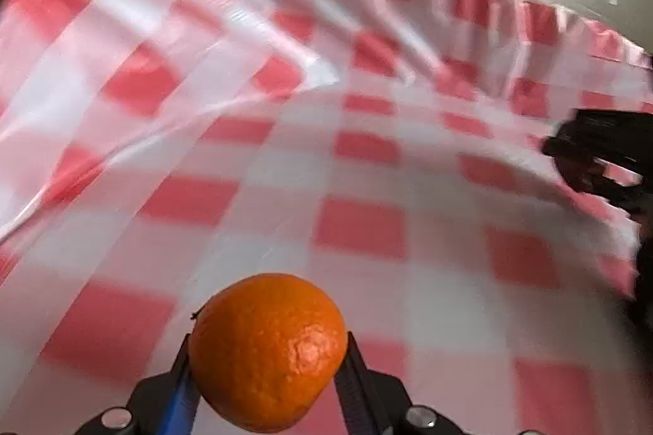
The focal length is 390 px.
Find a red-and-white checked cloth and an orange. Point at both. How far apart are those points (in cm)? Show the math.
Red-and-white checked cloth: pixel (172, 128), depth ≈ 33.3 cm
Orange: pixel (267, 341), depth ≈ 9.1 cm
Difference across the image ≈ 15.8 cm
Depth difference = 33.3 − 9.1 = 24.2 cm
Total distance = √(difference across the image² + depth difference²) = √(15.8² + 24.2²) = 28.9 cm
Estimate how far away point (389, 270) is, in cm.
21.2
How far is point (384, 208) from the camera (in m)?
0.256
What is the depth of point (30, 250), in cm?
21.7
